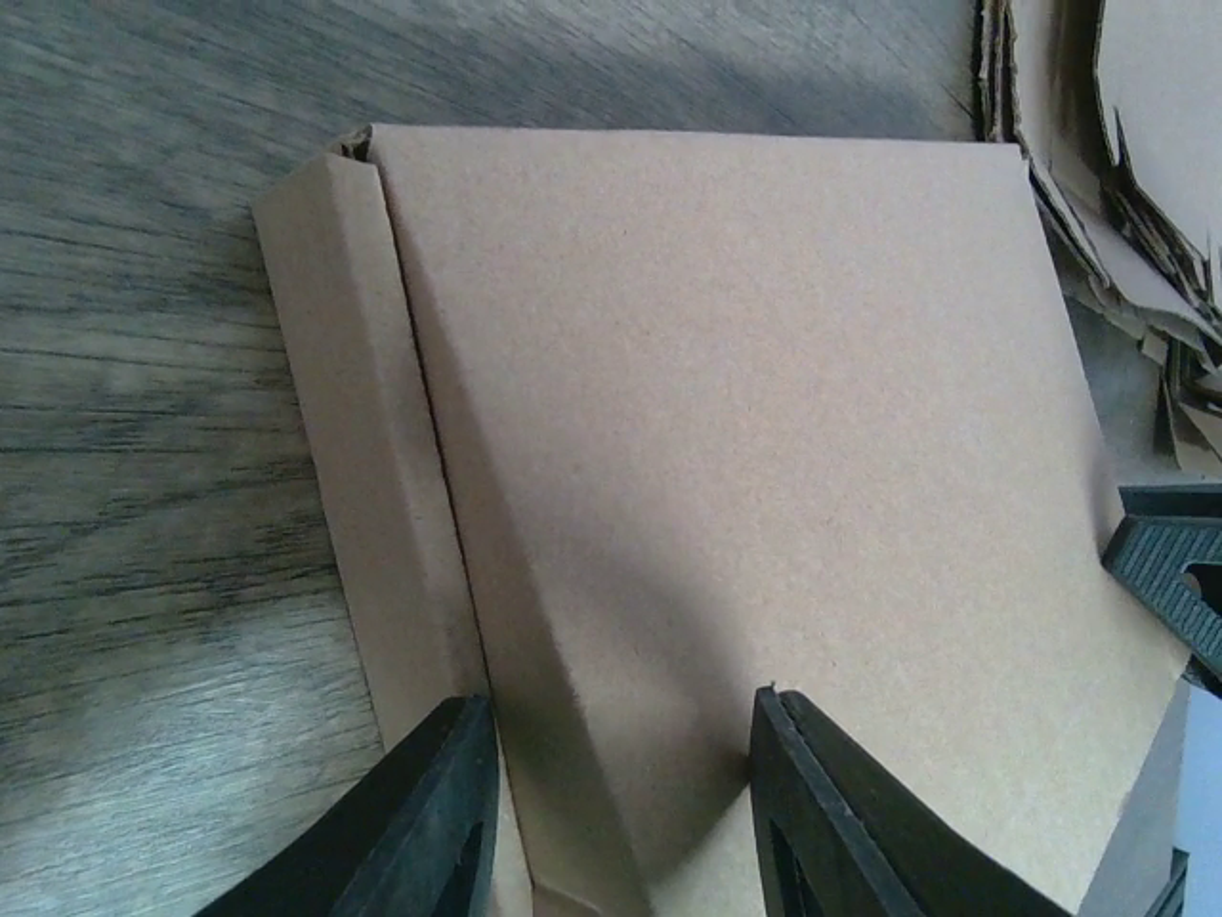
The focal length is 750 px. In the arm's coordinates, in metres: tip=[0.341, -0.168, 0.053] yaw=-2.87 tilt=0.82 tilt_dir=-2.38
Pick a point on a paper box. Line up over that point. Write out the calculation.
Paper box: pixel (739, 400)
Spot straight below the gripper: (623, 737)
Error right in the image ≈ 0.029 m
Error up in the image ≈ 0.043 m
Image right, in the arm's axes = (cos(yaw), sin(yaw)) = (cos(-2.87), sin(-2.87)) = (-0.963, -0.268)
Image up, in the arm's axes = (-sin(yaw), cos(yaw)) = (0.268, -0.963)
Move = error right × image right + error up × image up = 0.029 × (-0.963, -0.268) + 0.043 × (0.268, -0.963) = (-0.016, -0.049) m
Goal = tip + move = (0.341, -0.168) + (-0.016, -0.049) = (0.325, -0.217) m
Length of the move = √((-0.016)² + (-0.049)²) = 0.052 m
Already lined up (within 0.02 m)? 0.052 ≥ 0.02, so no
